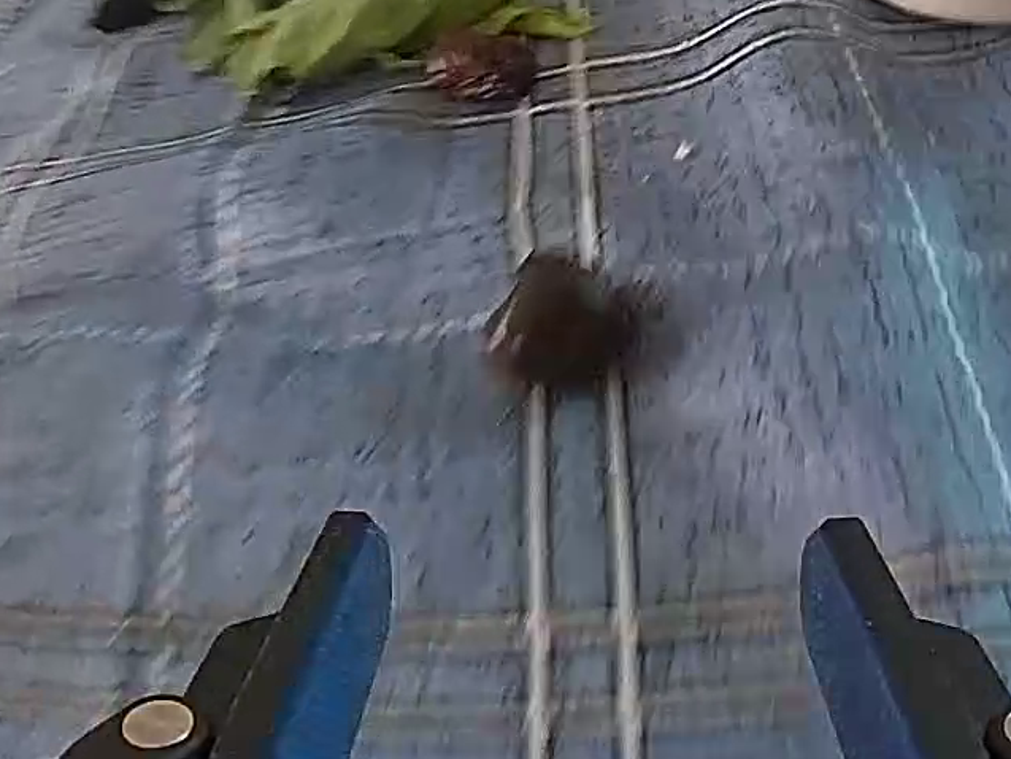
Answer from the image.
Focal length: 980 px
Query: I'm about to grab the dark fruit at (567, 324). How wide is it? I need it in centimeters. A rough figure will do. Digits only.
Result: 3
